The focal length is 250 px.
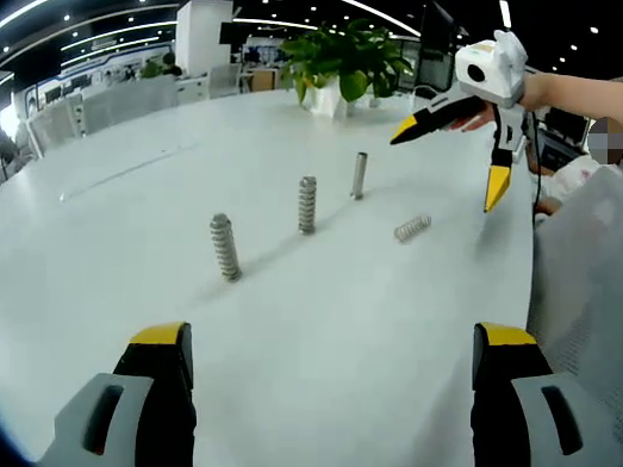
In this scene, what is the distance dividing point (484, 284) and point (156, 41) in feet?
20.886

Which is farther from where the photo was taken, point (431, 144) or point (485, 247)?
point (431, 144)

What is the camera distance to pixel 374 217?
0.280 m

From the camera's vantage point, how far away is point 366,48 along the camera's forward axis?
1.603 feet

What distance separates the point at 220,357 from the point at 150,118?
0.946m

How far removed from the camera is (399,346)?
0.516ft

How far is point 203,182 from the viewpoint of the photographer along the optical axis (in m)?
0.330

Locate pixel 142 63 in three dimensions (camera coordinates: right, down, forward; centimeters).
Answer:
(-367.0, -346.2, 349.1)

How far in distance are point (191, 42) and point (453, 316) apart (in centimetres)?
559.6

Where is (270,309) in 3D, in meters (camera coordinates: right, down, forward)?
(-0.031, 0.057, 0.182)

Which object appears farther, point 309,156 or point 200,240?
point 309,156

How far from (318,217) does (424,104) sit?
124.4 centimetres

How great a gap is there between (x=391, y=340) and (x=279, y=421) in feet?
0.309

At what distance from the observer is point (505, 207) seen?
0.319 metres

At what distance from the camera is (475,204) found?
12.59 inches

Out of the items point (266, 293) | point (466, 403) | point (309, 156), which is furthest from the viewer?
point (309, 156)

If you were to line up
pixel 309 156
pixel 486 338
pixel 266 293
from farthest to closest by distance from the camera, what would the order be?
pixel 309 156 → pixel 266 293 → pixel 486 338

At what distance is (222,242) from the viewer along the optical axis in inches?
6.81

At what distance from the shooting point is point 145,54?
3.441 meters

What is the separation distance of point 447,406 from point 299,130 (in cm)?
56.8

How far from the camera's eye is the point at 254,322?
171 mm

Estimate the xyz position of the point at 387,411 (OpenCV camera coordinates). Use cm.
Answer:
(4.4, 10.9, 12.0)

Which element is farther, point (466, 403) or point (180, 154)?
point (180, 154)
